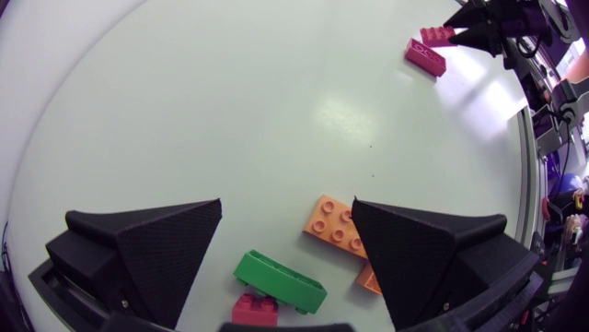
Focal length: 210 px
the long orange brick at (333, 224) depth (from camera) (mm)	146
viewer distance to the spot at pixel (194, 215) (mm)	79
direct distance the long orange brick at (333, 224)–the spot at pixel (324, 54) (mm)	192
the spot at pixel (140, 58) depth value (mm)	240
range the spot at pixel (411, 19) to the spot at pixel (194, 215) (mm)	450
camera-nearest of the spot at pixel (411, 19) and the spot at pixel (350, 288)	spot at pixel (350, 288)
the spot at pixel (349, 152) camera range (mm)	186
the spot at pixel (350, 288) ↔ the spot at pixel (349, 152) distance (mm)	121
